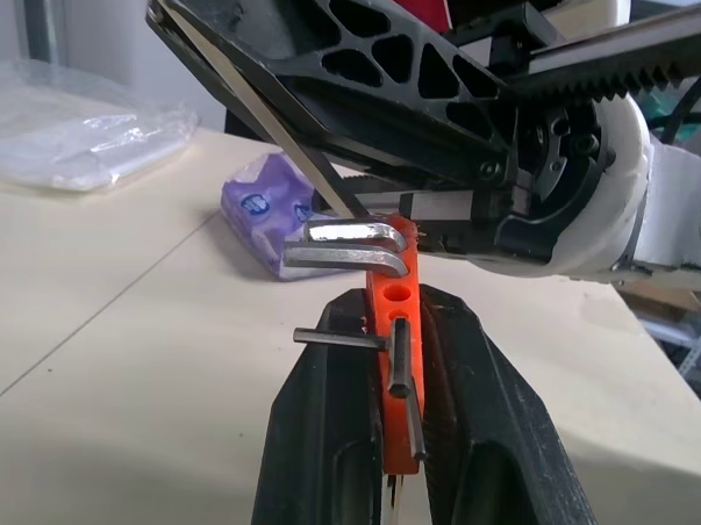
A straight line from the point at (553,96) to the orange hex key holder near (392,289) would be 56 millimeters long.
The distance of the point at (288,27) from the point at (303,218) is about 292 millimeters.
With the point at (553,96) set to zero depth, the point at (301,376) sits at -28 millimeters.
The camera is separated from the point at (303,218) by 359 millimeters.
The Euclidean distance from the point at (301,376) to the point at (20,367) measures 223 millimeters.
